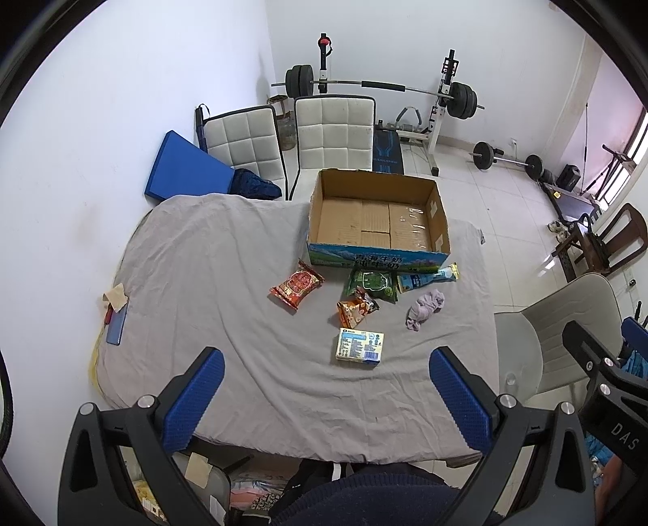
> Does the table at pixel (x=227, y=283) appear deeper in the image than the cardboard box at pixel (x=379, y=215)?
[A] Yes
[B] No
[B] No
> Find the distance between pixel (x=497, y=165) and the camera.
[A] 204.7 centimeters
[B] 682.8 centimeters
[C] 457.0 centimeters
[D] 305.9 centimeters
[A] 204.7 centimeters
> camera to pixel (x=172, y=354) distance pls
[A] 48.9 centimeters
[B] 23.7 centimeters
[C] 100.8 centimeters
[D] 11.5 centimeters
[A] 48.9 centimeters
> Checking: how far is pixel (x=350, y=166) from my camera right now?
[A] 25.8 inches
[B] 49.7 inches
[B] 49.7 inches
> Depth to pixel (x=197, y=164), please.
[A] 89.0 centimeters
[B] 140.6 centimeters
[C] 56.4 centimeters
[A] 89.0 centimeters
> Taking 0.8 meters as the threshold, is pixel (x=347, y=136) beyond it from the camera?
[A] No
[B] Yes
[B] Yes
